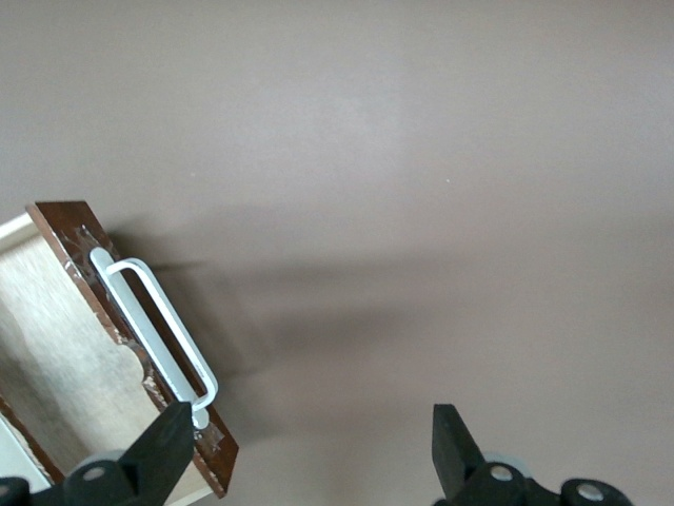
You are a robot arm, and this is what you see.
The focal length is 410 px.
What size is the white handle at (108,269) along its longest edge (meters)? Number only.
0.166
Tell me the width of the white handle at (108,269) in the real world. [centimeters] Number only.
4.3
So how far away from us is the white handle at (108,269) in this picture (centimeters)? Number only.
38.7
